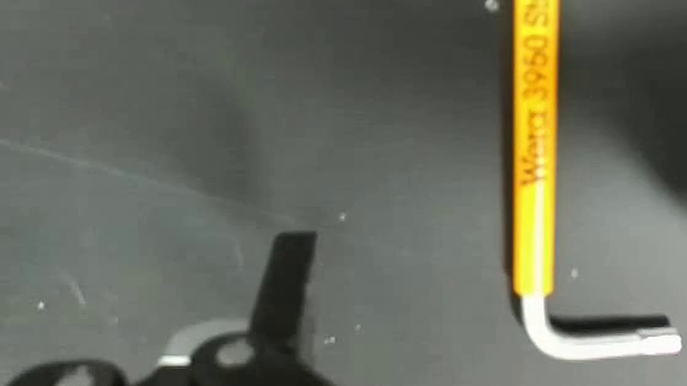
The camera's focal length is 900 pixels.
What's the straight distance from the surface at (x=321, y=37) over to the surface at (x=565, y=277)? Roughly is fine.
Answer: 7 centimetres
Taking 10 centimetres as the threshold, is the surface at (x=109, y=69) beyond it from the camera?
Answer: yes
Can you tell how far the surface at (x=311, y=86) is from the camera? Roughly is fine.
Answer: 17 centimetres
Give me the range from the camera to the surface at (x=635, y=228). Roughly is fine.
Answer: 18 centimetres
